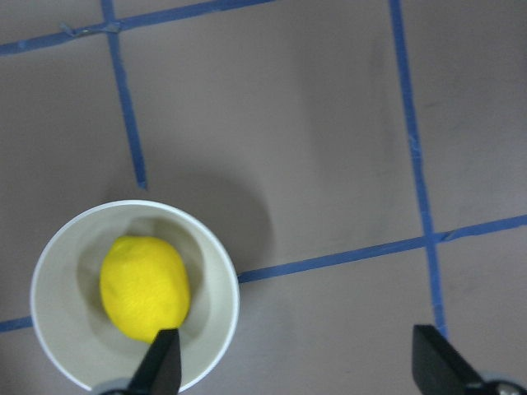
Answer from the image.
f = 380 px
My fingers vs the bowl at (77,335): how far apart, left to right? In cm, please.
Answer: Something like 16.2 cm to the left.
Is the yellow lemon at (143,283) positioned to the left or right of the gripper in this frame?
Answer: Should be left.
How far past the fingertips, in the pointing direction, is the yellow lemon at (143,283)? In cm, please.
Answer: About 12.7 cm along the axis.
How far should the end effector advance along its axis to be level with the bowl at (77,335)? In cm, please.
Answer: 13.8 cm from the fingertips.
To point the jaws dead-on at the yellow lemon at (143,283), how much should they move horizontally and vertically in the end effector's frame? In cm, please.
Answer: The gripper should go 10.4 cm to the left and 2.2 cm down.
